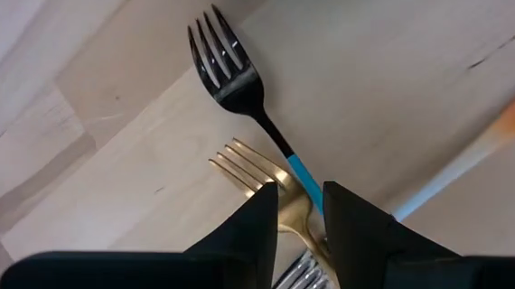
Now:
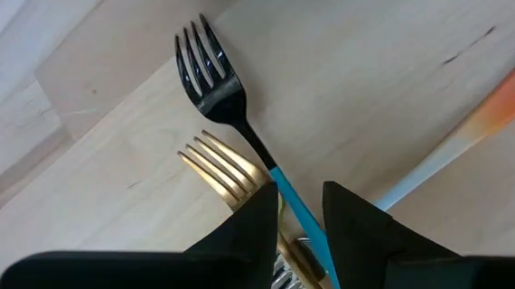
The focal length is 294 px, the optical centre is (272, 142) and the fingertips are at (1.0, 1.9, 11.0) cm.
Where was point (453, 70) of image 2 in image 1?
[479, 74]
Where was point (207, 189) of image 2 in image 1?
[236, 192]
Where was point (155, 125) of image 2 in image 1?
[182, 130]
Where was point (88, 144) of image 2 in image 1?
[112, 150]
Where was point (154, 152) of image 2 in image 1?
[181, 157]
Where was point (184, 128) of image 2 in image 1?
[211, 134]
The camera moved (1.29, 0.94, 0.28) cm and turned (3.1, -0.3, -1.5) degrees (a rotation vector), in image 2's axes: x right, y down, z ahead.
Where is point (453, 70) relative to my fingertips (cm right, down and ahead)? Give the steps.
Match in image 1: (479, 74)
Lens distortion: small
With the camera's turn undone = (479, 74) rotated by (-3.1, 0.3, 1.5) degrees = (481, 96)
Disparity in x = 481 - 453 = 28 px
Pixels from centre = 481 - 272 = 209 px
Depth = (focal length * move right - pixels from centre * move ahead) / disparity = (294 * 1.29 - 209 * 0.28) / 28 = (379.26 - 58.52) / 28 = 320.74 / 28 = 11.5 cm
Right of the camera = (x - centre x) * depth / focal length = (453 - 272) * 11.5 / 294 = 7.1 cm
Down from the camera = (y - centre y) * depth / focal length = (70 - 142) * 11.5 / 294 = -2.8 cm
From the fingertips = (right, down, depth) - fingertips = (7.1, -2.8, 11.5) - (1.0, 1.9, 11.0) = (6.1, -4.7, 0.5) cm
Would the fingertips close on that exact spot? no
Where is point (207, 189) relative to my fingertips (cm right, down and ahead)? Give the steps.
Match in image 1: (236, 192)
Lens distortion: small
With the camera's turn undone = (236, 192) rotated by (-3.1, 0.3, 1.5) degrees = (236, 208)
Disparity in x = 236 - 207 = 29 px
Pixels from centre = 236 - 272 = -36 px
Depth = (focal length * move right - pixels from centre * move ahead) / disparity = (294 * 1.29 - (-36) * 0.28) / 29 = (379.26 - (-10.08)) / 29 = 389.34 / 29 = 13.4 cm
Right of the camera = (x - centre x) * depth / focal length = (207 - 272) * 13.4 / 294 = -3.0 cm
Down from the camera = (y - centre y) * depth / focal length = (189 - 142) * 13.4 / 294 = 2.1 cm
From the fingertips = (right, down, depth) - fingertips = (-3.0, 2.1, 13.4) - (1.0, 1.9, 11.0) = (-4.0, 0.2, 2.4) cm
Would the fingertips close on that exact spot? no
